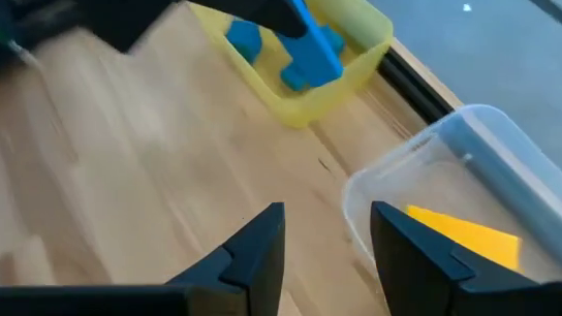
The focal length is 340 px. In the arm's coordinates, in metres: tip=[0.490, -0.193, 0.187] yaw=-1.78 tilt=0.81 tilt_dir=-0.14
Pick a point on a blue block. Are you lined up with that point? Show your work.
Blue block: pixel (244, 36)
Going straight down, the gripper lands at: (327, 277)
Error right in the picture ≈ -0.078 m
Error up in the picture ≈ 0.233 m
Picture right, in the arm's axes = (cos(yaw), sin(yaw)) = (cos(-1.78), sin(-1.78)) = (-0.208, -0.978)
Picture up, in the arm's axes = (-sin(yaw), cos(yaw)) = (0.978, -0.208)
Move = error right * picture right + error up * picture up = -0.078 * (-0.208, -0.978) + 0.233 * (0.978, -0.208) = (0.244, 0.028) m
New position = tip + move = (0.490, -0.193) + (0.244, 0.028) = (0.734, -0.165) m
Length of the move = sqrt(0.244^2 + 0.028^2) = 0.246 m
Lined up (within 0.02 m)? 0.246 >= 0.02, so no
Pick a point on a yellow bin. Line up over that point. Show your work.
Yellow bin: pixel (340, 8)
Going straight down, the gripper lands at: (327, 277)
Error right in the picture ≈ 0.022 m
Error up in the picture ≈ 0.263 m
Picture right, in the arm's axes = (cos(yaw), sin(yaw)) = (cos(-1.78), sin(-1.78)) = (-0.208, -0.978)
Picture up, in the arm's axes = (-sin(yaw), cos(yaw)) = (0.978, -0.208)
Move = error right * picture right + error up * picture up = 0.022 * (-0.208, -0.978) + 0.263 * (0.978, -0.208) = (0.253, -0.076) m
New position = tip + move = (0.490, -0.193) + (0.253, -0.076) = (0.743, -0.269) m
Length of the move = sqrt(0.253^2 + (-0.076)^2) = 0.264 m
Lined up to begin with (within 0.02 m)? 0.264 >= 0.02, so no
